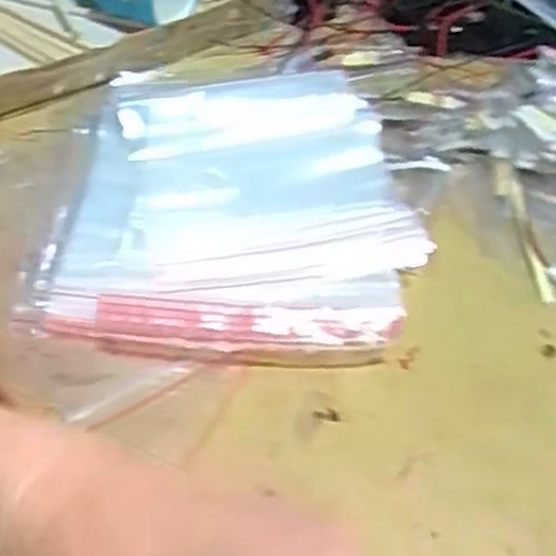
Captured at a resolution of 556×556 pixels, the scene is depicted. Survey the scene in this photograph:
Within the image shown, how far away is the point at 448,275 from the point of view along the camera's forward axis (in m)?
0.40

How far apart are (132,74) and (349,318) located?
0.764 ft

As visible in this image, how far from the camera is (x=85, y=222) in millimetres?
399

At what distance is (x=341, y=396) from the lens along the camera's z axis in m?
0.35

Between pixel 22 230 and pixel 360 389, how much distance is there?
187 mm

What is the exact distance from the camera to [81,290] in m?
0.36

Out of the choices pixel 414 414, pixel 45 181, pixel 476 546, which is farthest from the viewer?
pixel 45 181

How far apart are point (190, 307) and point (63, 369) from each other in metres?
0.06

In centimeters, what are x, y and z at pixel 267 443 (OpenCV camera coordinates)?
(-0.5, 6.8, 32.8)

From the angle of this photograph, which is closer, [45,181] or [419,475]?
[419,475]

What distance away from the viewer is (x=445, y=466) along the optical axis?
330 millimetres

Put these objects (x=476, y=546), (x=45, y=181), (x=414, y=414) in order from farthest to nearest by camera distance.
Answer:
1. (x=45, y=181)
2. (x=414, y=414)
3. (x=476, y=546)

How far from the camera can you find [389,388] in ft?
1.16

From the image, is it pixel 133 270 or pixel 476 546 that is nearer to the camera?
pixel 476 546

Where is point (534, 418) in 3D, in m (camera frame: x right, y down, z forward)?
(0.111, 0.061, 0.349)

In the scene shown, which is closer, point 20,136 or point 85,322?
point 85,322

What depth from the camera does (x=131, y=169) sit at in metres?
0.42

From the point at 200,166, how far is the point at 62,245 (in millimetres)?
88

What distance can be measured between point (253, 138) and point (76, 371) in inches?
6.80

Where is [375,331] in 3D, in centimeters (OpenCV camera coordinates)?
(4.2, 2.3, 34.4)

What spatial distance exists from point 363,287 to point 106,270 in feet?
0.40

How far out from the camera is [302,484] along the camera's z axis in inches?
12.51

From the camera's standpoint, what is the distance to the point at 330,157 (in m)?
0.44
